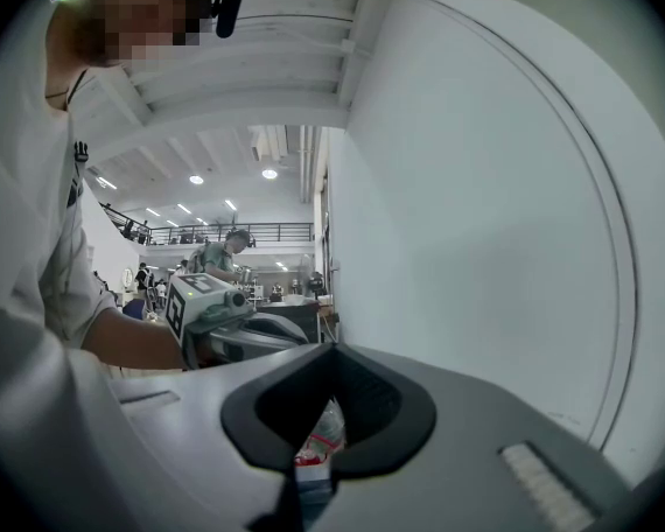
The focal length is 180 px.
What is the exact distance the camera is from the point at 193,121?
1.051 metres

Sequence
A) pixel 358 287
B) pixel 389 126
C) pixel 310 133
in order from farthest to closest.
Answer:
pixel 310 133 > pixel 358 287 > pixel 389 126

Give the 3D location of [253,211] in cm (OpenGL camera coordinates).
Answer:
(-275.3, 188.1, -568.8)

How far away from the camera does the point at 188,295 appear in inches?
6.51

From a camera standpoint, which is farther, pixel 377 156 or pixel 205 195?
pixel 205 195

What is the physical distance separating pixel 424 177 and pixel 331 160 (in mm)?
2192

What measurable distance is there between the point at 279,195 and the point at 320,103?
4.877m

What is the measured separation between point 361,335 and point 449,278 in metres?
0.870

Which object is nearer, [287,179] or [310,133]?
[310,133]

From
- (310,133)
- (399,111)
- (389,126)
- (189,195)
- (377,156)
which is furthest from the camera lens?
(189,195)

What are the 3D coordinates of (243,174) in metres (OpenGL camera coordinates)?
(-2.984, 3.032, -5.087)

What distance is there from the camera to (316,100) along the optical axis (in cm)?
117.4

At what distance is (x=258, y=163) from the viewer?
481.4 centimetres

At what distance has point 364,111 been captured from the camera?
92.9cm

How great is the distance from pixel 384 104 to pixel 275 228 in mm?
5799

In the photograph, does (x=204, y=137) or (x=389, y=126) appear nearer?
(x=389, y=126)

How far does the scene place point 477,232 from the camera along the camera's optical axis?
0.324 m

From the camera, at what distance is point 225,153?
4297mm

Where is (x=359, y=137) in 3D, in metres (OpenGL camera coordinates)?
(0.194, 0.918, -1.071)

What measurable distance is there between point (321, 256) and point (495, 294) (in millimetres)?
5020

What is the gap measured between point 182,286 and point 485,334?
538 millimetres

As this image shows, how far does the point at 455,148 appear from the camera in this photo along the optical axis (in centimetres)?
34.9

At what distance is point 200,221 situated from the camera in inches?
219.91
